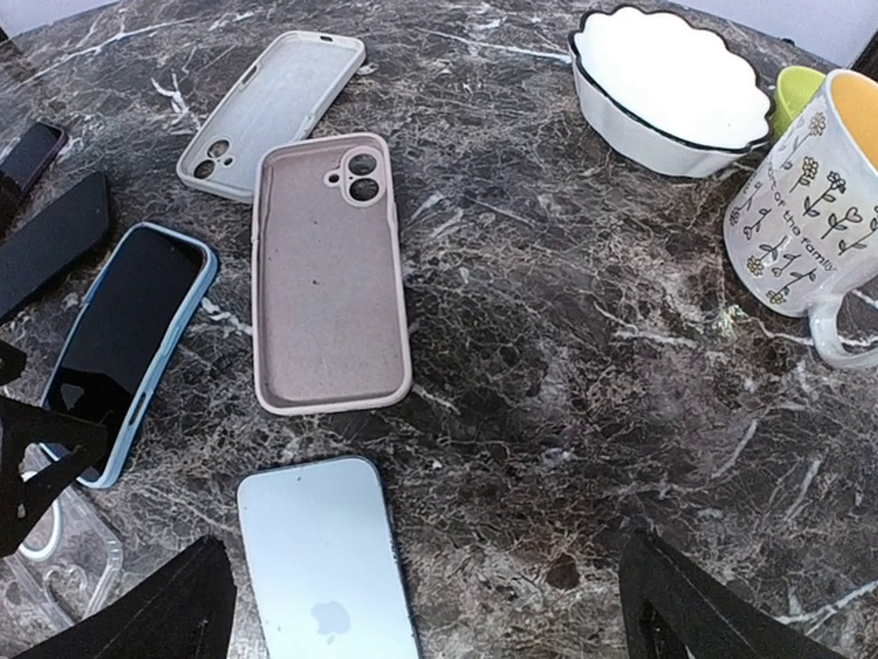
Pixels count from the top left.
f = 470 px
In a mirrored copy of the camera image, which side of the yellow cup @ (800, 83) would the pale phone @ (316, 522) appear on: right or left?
right
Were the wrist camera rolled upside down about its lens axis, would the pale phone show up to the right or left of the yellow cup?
right
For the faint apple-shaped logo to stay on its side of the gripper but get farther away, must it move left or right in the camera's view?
left
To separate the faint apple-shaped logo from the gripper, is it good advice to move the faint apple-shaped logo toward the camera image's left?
yes
